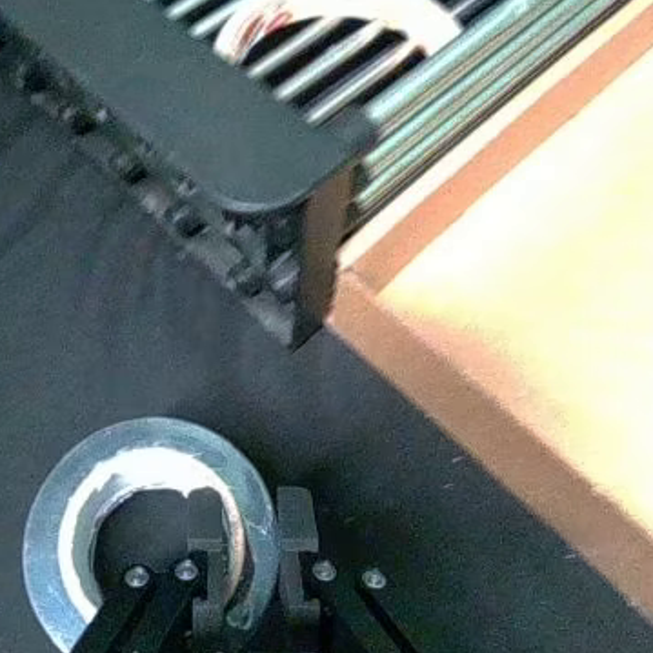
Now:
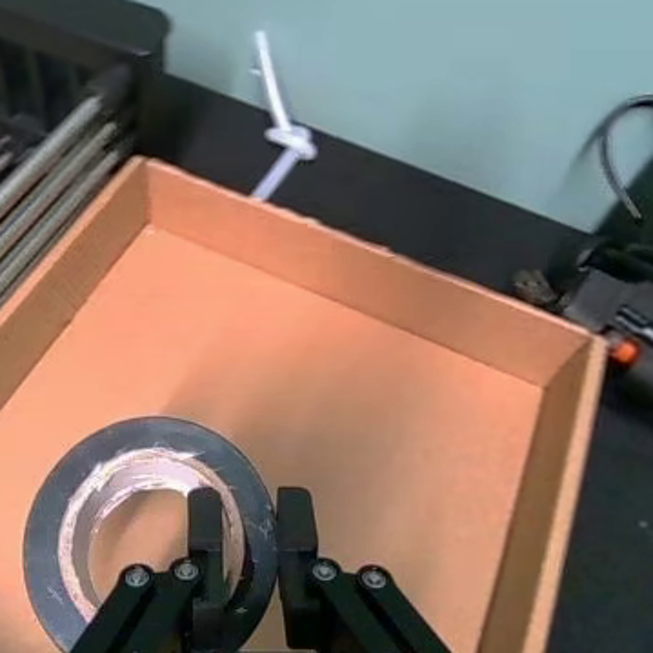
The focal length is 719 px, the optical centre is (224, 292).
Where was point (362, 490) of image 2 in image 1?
out of view
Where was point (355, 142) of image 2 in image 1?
out of view
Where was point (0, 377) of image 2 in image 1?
[518, 145]
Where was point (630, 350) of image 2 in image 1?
out of view
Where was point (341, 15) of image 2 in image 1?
out of view
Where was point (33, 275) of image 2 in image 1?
[591, 41]
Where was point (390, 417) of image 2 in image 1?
out of view
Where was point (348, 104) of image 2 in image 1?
out of view
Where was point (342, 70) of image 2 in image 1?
out of view
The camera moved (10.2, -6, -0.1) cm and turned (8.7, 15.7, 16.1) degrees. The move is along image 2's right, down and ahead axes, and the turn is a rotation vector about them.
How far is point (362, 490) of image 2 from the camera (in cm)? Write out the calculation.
Same point in image 1: out of view, so can't triangulate
Depth ≈ 26.2 cm
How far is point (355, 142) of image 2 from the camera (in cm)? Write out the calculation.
Same point in image 1: out of view, so can't triangulate
Depth ≈ 39.1 cm
